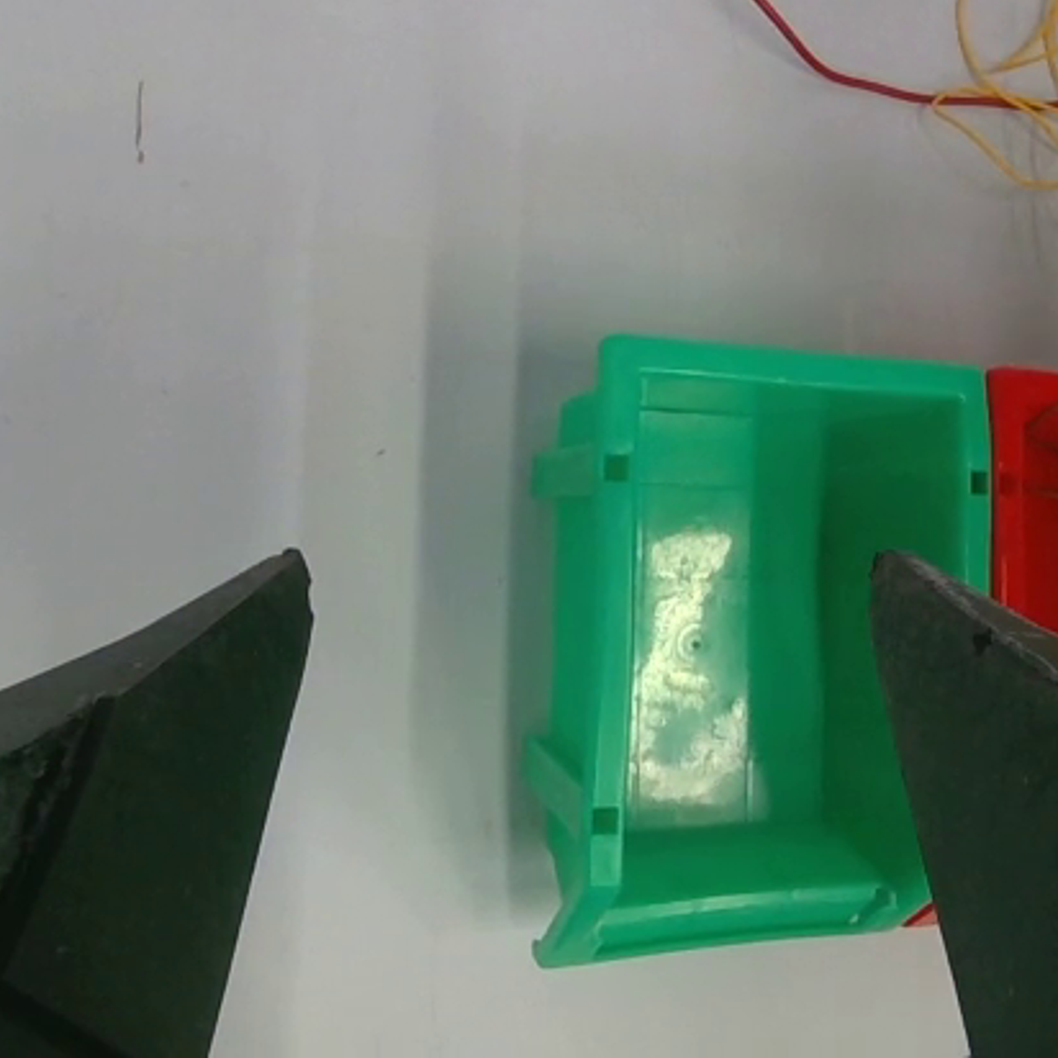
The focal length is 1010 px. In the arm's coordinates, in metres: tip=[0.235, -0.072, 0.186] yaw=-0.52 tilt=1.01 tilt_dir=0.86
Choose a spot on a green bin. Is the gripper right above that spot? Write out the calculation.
Green bin: at (717, 776)
Where the gripper would land: (426, 560)
Offset right in the picture ≈ 0.101 m
Offset up in the picture ≈ -0.075 m
Picture right, in the arm's axes = (cos(yaw), sin(yaw)) = (cos(-0.52), sin(-0.52)) = (0.868, -0.497)
Picture up, in the arm's axes = (-sin(yaw), cos(yaw)) = (0.497, 0.868)
Move = offset right · picture right + offset up · picture up = 0.101 · (0.868, -0.497) + (-0.075) · (0.497, 0.868) = (0.050, -0.115) m
Goal = tip + move = (0.235, -0.072) + (0.050, -0.115) = (0.285, -0.187) m
Distance to move = √(0.050² + (-0.115)²) = 0.125 m
Lined up (within 0.02 m)? 0.125 ≥ 0.02, so no
